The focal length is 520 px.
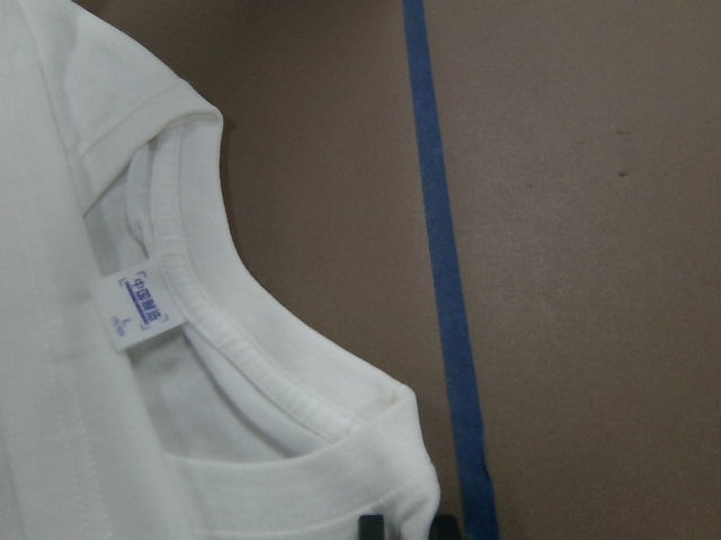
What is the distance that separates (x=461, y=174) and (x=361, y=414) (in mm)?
114

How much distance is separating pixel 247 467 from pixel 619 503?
123 millimetres

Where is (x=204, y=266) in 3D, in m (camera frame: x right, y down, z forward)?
(-0.064, -0.001, 0.213)

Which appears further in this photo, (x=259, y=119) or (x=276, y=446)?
(x=259, y=119)

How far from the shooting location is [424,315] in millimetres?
203

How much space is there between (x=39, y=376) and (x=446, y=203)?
6.91 inches

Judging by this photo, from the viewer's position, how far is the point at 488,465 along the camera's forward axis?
0.177 m

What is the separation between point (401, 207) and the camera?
0.226 metres

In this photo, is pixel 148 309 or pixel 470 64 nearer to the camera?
pixel 148 309

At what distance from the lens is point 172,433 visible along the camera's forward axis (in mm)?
191

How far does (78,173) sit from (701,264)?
0.266m

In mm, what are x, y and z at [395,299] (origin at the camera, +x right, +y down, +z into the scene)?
(14, 13, 207)

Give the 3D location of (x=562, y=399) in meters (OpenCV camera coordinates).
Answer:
(0.071, 0.047, 0.184)

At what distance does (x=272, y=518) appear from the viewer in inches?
6.69

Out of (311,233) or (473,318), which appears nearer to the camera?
(473,318)

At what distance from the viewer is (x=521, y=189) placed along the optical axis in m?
0.224

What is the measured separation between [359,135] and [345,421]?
0.133 metres

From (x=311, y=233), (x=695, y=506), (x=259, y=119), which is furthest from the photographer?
(x=259, y=119)

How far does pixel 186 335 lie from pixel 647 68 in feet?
0.791

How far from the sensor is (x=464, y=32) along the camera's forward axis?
0.268 m

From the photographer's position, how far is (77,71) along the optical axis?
25.7 centimetres

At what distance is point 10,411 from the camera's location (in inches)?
7.60

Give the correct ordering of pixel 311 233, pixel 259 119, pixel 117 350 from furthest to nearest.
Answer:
pixel 259 119, pixel 311 233, pixel 117 350
